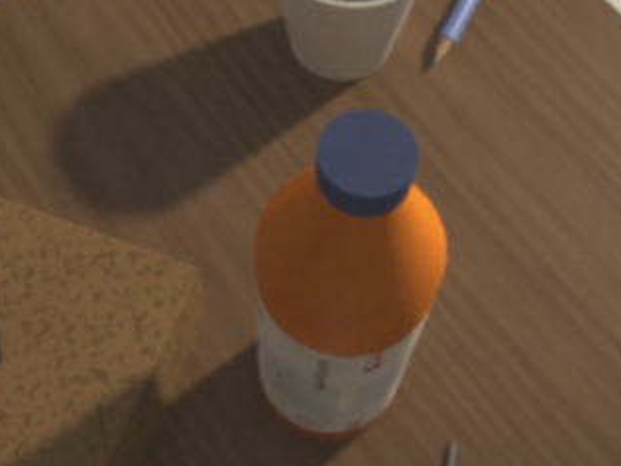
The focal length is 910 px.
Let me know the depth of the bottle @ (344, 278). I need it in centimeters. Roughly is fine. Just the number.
29
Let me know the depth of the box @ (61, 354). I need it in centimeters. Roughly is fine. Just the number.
40
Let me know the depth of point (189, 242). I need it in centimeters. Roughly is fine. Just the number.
49
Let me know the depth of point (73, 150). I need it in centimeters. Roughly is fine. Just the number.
51
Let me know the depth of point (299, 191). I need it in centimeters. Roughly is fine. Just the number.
30
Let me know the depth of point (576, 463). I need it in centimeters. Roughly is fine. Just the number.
44
